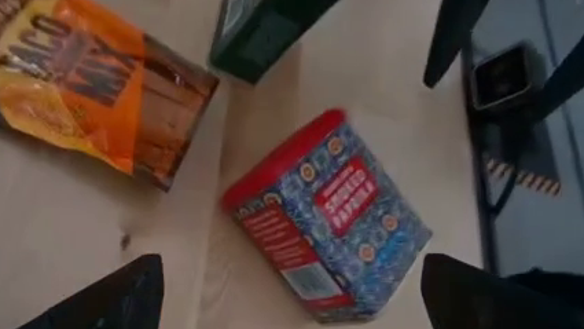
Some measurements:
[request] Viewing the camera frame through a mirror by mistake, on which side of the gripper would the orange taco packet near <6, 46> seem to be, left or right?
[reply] Right.
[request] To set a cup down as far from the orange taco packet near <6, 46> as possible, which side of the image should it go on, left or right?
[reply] Right.
